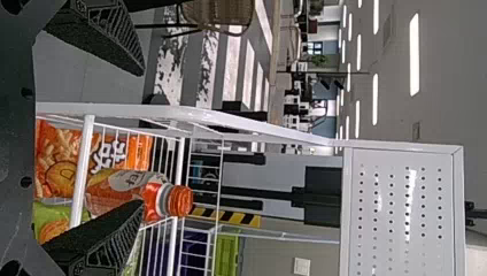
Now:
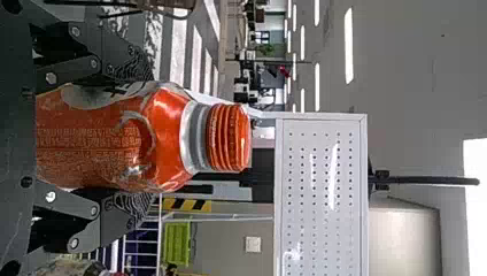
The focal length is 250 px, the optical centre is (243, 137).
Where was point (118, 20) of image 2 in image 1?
[179, 39]
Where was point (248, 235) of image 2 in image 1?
[297, 256]
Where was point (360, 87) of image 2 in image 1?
[427, 100]
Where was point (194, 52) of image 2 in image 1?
[247, 65]
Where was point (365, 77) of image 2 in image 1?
[433, 88]
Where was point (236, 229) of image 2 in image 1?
[284, 249]
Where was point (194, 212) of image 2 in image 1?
[242, 226]
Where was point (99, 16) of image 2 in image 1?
[163, 36]
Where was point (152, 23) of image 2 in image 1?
[209, 40]
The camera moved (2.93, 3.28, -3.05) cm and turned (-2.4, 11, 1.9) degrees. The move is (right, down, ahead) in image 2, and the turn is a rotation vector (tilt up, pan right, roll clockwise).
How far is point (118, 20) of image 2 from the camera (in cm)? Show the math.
Same point in image 1: (179, 39)
Lens distortion: small
With the camera's turn undone = (179, 39) rotated by (2.4, -11, -1.9) degrees = (119, 22)
Parallax in y = 22 - 20 = 2 px, too small to triangulate
Depth by eye ≈ 211.6 cm
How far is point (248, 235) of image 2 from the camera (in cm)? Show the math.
Same point in image 1: (297, 256)
Lens distortion: small
With the camera's turn undone = (297, 256) rotated by (2.4, -11, -1.9) degrees = (251, 240)
Parallax in y = 240 - 235 = 5 px, too small to triangulate
Depth by eye ≈ 212.4 cm
